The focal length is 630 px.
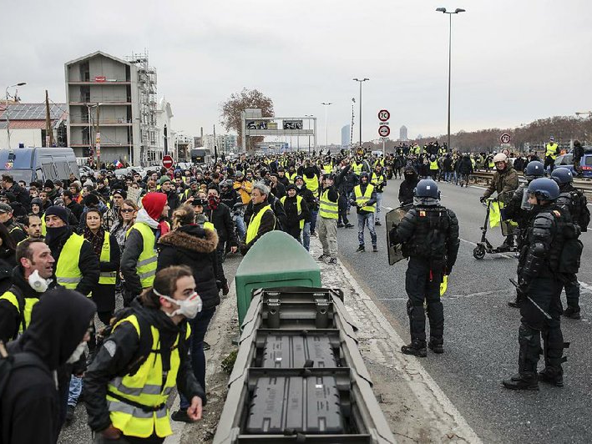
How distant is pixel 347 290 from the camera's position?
10.2 meters

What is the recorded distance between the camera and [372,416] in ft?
10.9

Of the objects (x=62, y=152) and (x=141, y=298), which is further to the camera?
(x=62, y=152)

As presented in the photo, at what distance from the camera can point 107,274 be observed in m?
6.81

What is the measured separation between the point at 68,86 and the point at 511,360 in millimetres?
80035

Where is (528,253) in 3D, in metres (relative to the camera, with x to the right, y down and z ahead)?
(2.31, 0.31, 6.20)

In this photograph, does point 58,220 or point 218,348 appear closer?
point 58,220

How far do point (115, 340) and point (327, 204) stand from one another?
10.0m

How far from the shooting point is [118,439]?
359 centimetres

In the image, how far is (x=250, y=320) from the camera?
5.32 metres

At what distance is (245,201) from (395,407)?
10507mm

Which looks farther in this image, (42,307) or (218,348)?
(218,348)

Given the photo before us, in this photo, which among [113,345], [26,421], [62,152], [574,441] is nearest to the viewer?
[26,421]

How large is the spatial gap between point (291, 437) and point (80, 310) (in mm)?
1230

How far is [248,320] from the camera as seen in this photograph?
17.7ft

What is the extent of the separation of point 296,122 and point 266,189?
236 ft

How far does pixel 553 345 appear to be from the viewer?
615cm

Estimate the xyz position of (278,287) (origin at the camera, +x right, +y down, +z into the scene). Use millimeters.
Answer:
(-185, 692, 6609)

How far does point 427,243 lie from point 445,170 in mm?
32454

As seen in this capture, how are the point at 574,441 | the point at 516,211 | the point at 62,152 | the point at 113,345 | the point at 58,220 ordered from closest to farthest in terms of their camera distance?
the point at 113,345 → the point at 574,441 → the point at 58,220 → the point at 516,211 → the point at 62,152

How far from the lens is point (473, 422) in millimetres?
5351

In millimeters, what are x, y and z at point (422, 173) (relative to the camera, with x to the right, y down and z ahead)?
(7328, -2820, 36151)

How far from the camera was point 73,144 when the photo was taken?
79706 millimetres
